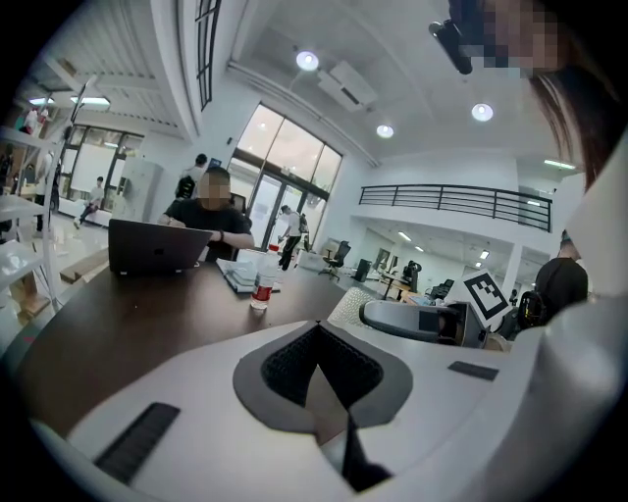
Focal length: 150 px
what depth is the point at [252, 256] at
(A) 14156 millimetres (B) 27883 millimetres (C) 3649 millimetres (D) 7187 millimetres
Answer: C
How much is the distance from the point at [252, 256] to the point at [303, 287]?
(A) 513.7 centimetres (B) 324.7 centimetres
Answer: B
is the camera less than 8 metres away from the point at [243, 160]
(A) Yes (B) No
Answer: A
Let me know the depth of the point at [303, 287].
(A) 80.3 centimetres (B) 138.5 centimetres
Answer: A
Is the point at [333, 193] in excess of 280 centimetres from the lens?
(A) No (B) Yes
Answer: B
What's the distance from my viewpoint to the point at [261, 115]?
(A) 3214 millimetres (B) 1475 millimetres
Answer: A
